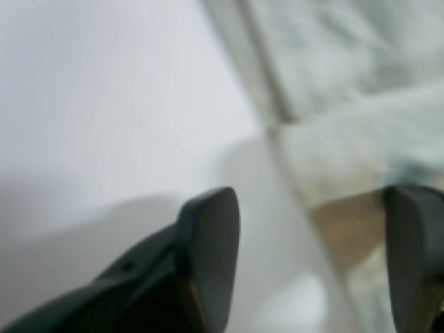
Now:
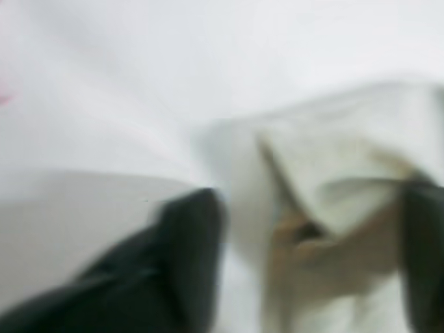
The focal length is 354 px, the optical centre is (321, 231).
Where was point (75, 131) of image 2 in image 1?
out of view
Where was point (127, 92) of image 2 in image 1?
out of view
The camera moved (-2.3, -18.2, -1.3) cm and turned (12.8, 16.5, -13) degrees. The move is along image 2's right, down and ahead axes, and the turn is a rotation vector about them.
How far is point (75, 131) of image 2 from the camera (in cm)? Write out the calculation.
Match in image 1: out of view, so can't triangulate
Depth ~ 13.1 cm
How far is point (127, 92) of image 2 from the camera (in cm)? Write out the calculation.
Match in image 1: out of view, so can't triangulate
Depth ~ 13.0 cm
